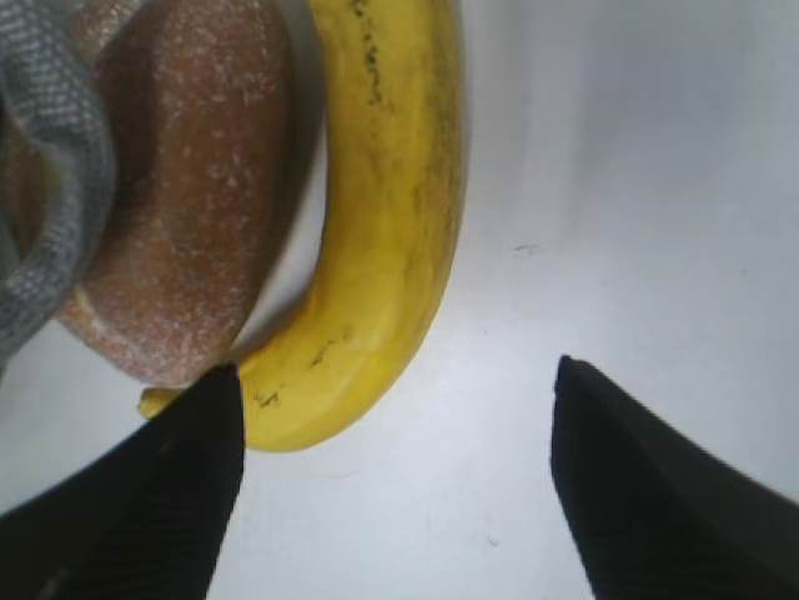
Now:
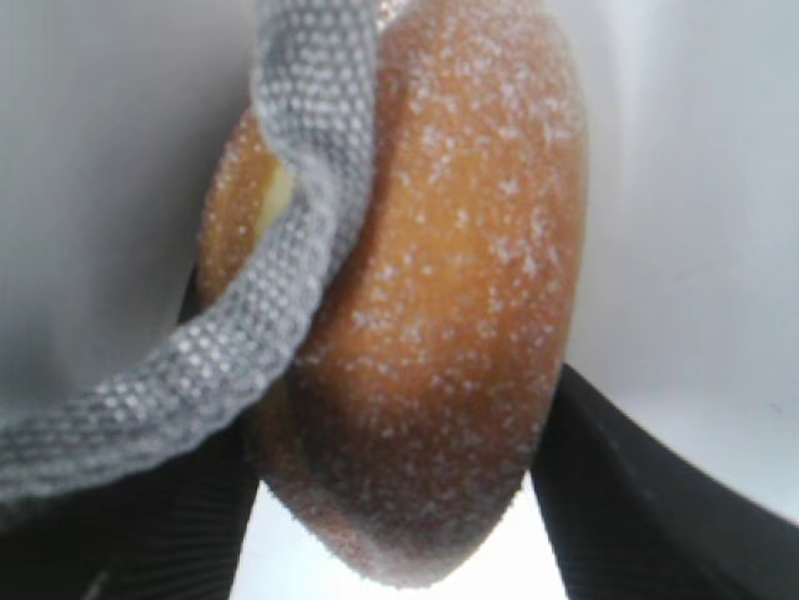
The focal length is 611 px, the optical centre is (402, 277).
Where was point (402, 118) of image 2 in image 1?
[148, 83]
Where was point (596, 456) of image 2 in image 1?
on the gripper
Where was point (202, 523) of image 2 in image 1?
on the gripper
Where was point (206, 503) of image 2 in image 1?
on the gripper
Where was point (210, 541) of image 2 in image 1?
on the gripper
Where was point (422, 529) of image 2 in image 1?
[200, 315]
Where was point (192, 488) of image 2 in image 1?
on the gripper
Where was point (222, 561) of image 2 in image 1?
on the gripper
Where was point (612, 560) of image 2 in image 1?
on the gripper
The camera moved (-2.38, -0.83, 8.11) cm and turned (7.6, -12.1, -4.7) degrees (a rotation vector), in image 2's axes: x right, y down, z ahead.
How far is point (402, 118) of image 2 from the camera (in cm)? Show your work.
Match in image 1: (148, 83)
Lens distortion: small
Corrected for the turn = (148, 83) rotated by (-7.6, 12.1, 4.7) degrees = (306, 165)
Shift in x = 306 - 402 = -96 px
Pixels from centre = 306 - 402 = -96 px
Depth = (focal length × move right - pixels from centre × move ahead) / shift = (611 × (-2.38) - (-96) × 8.11) / (-96) = (-1454.18 - (-778.56)) / (-96) = -675.62 / (-96) = 7.0 cm
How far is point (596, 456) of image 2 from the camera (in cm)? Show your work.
Match in image 1: it moves with the camera, so can't triangulate
Depth by eye ≈ 8.9 cm
